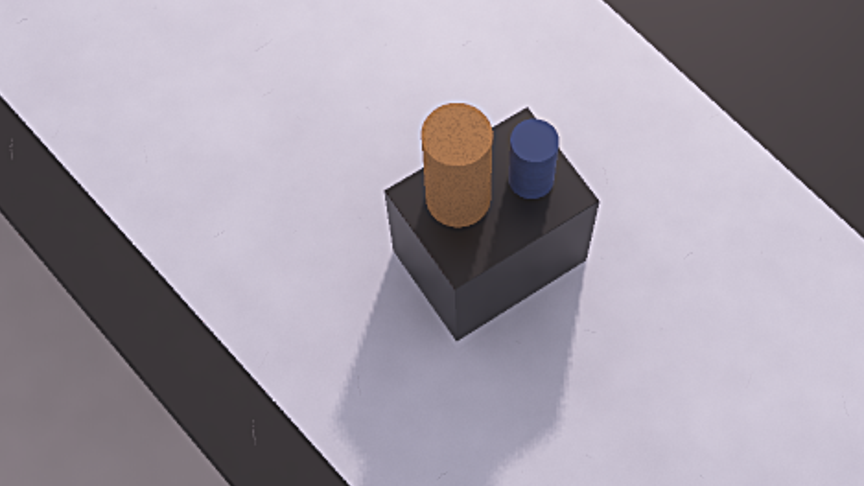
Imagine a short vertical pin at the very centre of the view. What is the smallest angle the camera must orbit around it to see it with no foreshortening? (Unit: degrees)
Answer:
67
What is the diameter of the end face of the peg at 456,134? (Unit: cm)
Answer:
3.3
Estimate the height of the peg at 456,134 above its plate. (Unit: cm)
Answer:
6.8
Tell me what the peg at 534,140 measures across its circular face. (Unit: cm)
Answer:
2.3
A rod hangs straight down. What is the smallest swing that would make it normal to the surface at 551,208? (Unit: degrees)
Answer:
0
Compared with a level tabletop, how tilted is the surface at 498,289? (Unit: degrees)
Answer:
90
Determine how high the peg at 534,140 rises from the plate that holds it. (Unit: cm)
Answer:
4.1
